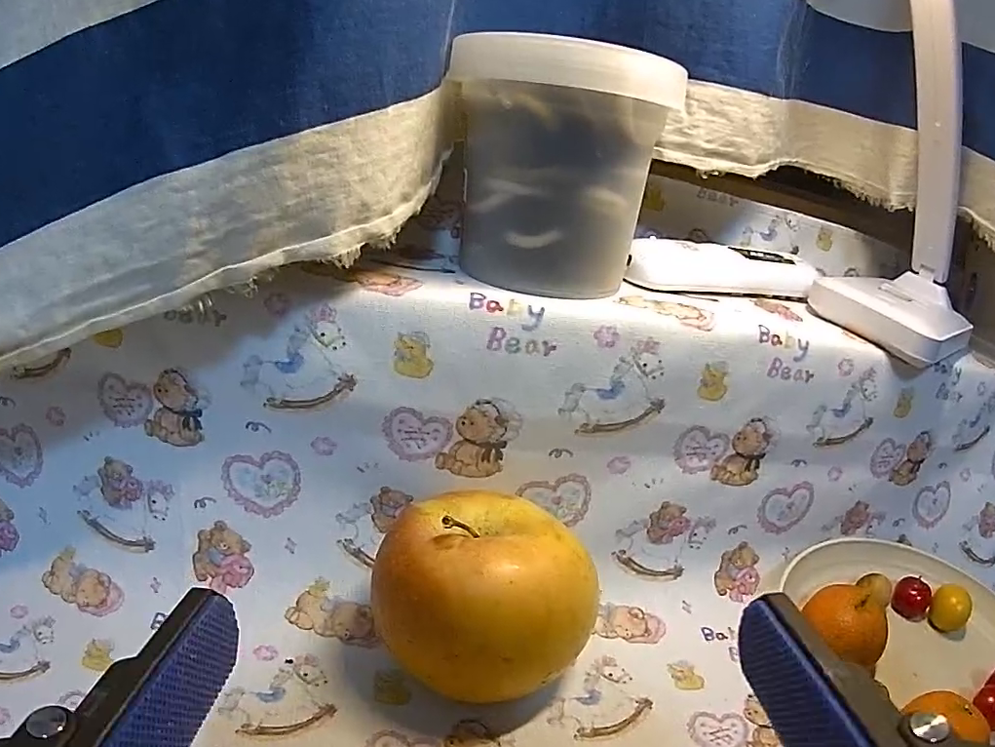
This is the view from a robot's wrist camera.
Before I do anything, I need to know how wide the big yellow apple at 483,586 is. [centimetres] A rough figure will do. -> 8 centimetres
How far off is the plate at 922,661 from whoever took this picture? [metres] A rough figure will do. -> 0.24 metres
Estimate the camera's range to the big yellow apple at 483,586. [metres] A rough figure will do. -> 0.20 metres
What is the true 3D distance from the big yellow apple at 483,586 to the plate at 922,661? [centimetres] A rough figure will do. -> 26 centimetres
